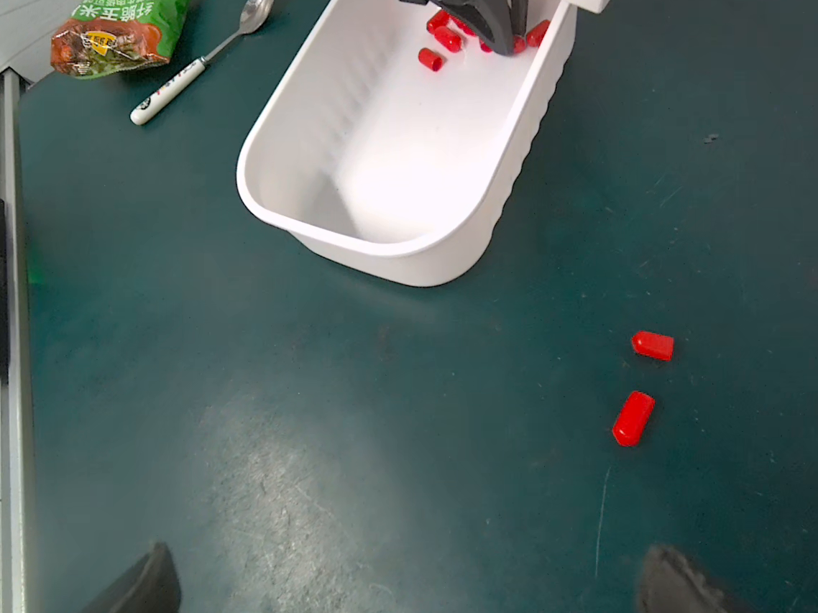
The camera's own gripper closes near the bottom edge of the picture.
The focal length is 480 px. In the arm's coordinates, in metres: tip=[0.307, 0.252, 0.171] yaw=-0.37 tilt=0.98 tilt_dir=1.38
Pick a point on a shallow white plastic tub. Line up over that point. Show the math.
Shallow white plastic tub: pixel (386, 148)
Spot straight below the gripper: (486, 586)
Offset right in the image ~ -0.054 m
Offset up in the image ~ 0.272 m
Image right, in the arm's axes = (cos(yaw), sin(yaw)) = (cos(-0.37), sin(-0.37)) = (0.932, -0.362)
Image up, in the arm's axes = (-sin(yaw), cos(yaw)) = (0.362, 0.932)
Move = offset right * image right + offset up * image up = -0.054 * (0.932, -0.362) + 0.272 * (0.362, 0.932) = (0.048, 0.273) m
New position = tip + move = (0.307, 0.252) + (0.048, 0.273) = (0.355, 0.525) m
Length of the move = sqrt(0.048**2 + 0.273**2) = 0.277 m
Lined up already (within 0.02 m)? 0.277 >= 0.02, so no
